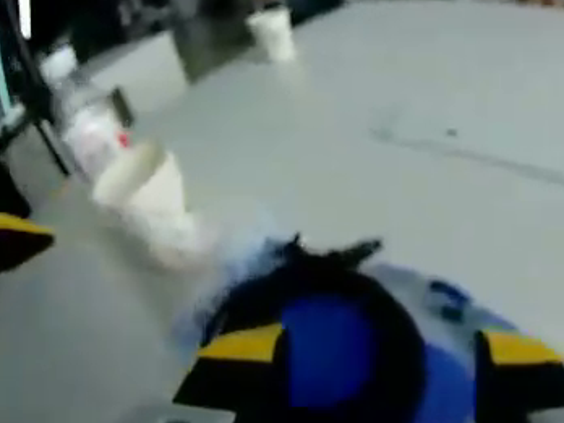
Q: I'd like the distance from the camera to pixel (132,331). (in m)
A: 0.227 metres
Q: What's the range from the camera to pixel (235,10)? (in m)
A: 4.180 metres
Q: what depth is pixel (255,167) at
(in m)
A: 0.325 metres
Q: does the camera sit more than 0.1 metres from pixel (294,339)
Reply YES or NO.
A: YES
Q: Need depth of pixel (532,352) from the camera. (in m)
A: 0.074 metres
Q: Using depth, how far is pixel (255,167) from pixel (555,21)? (in m)
A: 0.577 metres
